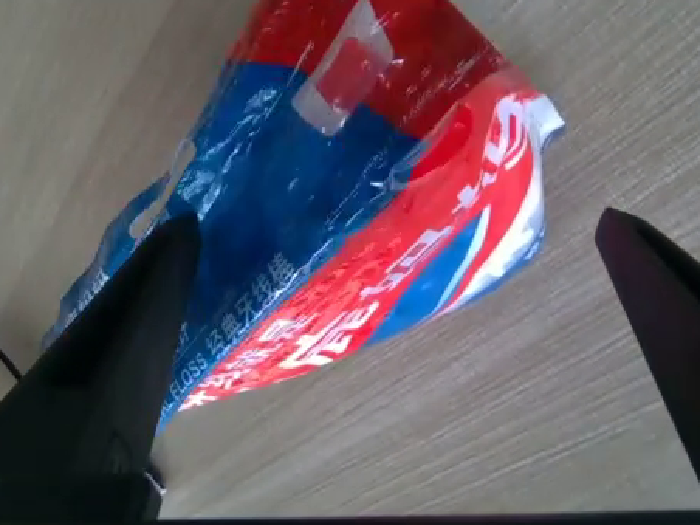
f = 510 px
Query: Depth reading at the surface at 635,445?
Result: Around 23.1 centimetres.
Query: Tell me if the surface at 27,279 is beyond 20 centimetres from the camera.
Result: Yep.
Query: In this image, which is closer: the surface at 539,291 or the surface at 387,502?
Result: The surface at 539,291.
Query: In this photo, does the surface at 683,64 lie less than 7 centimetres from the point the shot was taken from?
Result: Nope.
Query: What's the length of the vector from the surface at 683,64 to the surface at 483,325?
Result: Around 13.4 centimetres.
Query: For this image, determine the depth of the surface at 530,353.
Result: Around 23.9 centimetres.
